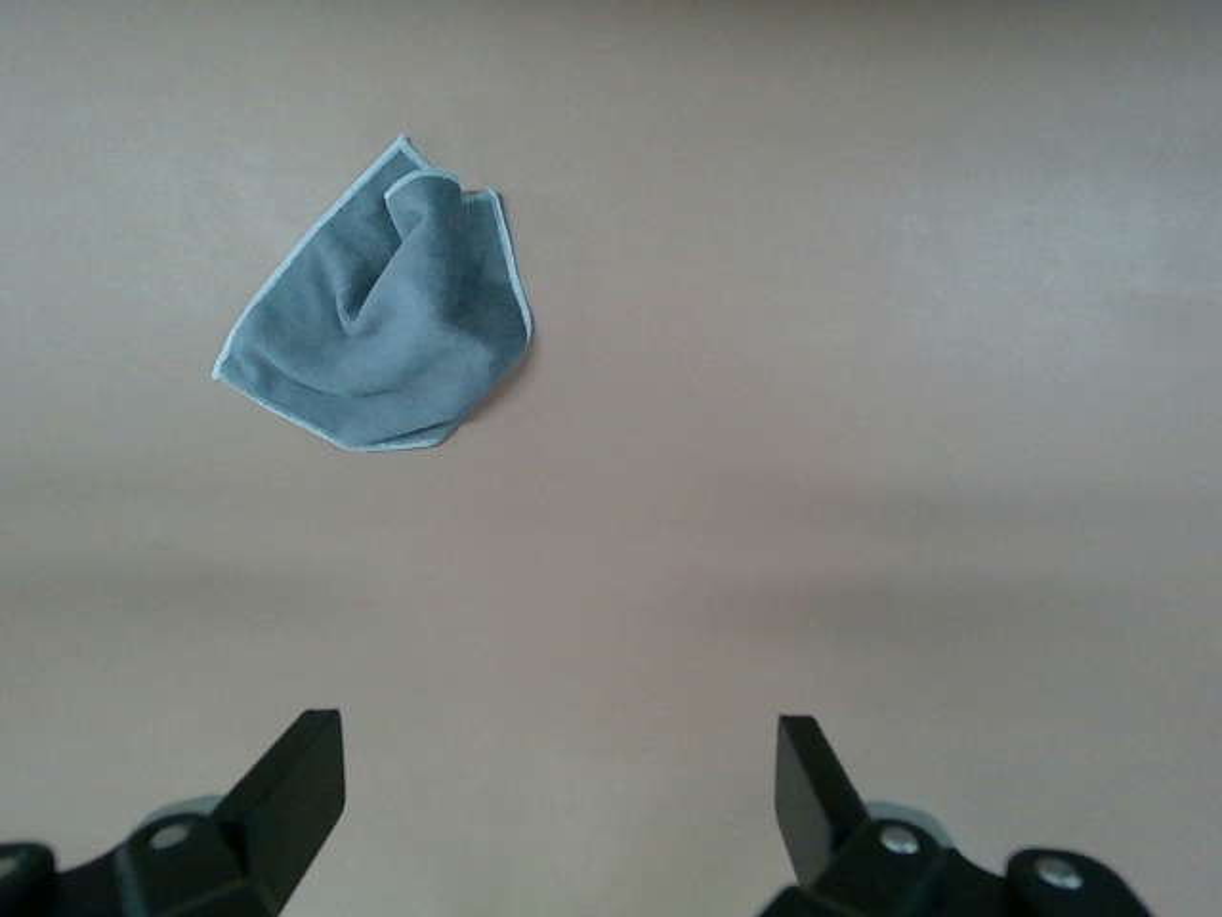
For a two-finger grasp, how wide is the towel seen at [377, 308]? 229 millimetres
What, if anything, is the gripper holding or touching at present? The gripper is not holding or touching anything.
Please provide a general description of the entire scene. A blue-grey cloth with a lighter stitched border lies crumpled on a plain beige surface. Two black gripper fingers are visible along the bottom edge of the photo, and they are spread apart. The rest of the surface is empty.
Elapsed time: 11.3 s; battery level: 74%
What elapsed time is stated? 11.3 s
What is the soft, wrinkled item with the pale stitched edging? It is a small cloth.
